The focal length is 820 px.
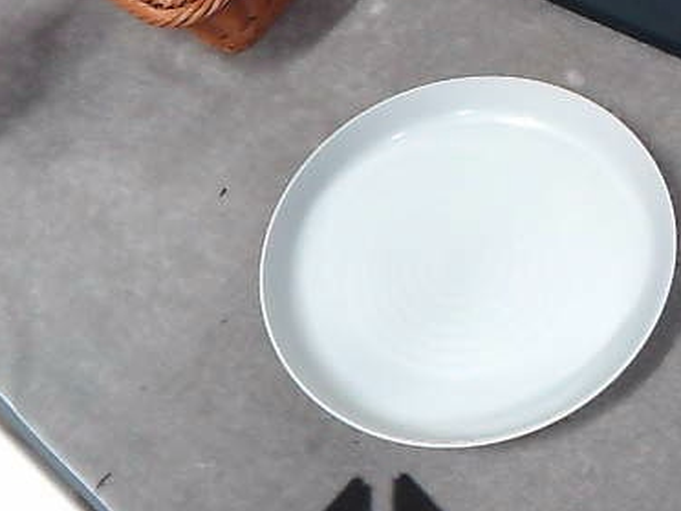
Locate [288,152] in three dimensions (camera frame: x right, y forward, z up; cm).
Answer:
(-2.8, 44.5, 5.4)

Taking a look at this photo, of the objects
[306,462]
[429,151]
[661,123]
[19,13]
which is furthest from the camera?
[19,13]

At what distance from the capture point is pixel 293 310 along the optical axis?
1.271 feet

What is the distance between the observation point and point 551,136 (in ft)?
1.290

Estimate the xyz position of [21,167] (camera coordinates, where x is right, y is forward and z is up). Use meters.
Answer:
(-0.188, 0.501, 0.051)

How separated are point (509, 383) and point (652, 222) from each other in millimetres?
93

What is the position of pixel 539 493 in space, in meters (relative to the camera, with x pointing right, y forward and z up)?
(0.079, 0.322, -0.095)

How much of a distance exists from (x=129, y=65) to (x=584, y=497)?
365mm

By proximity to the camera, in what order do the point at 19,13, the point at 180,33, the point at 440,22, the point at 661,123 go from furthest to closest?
the point at 19,13 > the point at 180,33 > the point at 440,22 > the point at 661,123

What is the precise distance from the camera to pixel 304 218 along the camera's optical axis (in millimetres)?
410

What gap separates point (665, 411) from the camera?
32.2 centimetres

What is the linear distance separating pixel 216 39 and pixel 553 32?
0.611ft

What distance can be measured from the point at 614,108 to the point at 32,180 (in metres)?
0.326

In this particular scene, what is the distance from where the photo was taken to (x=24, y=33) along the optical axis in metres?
0.559

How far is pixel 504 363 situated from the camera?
349 millimetres

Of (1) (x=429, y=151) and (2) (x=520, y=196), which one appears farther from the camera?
(1) (x=429, y=151)

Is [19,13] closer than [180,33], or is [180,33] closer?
[180,33]

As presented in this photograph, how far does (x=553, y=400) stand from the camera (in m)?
0.330

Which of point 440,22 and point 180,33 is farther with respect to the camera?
point 180,33

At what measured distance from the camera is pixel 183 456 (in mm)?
378

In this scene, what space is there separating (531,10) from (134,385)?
0.281 metres

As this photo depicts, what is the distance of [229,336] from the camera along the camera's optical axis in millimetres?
402

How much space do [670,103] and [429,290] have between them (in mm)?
145
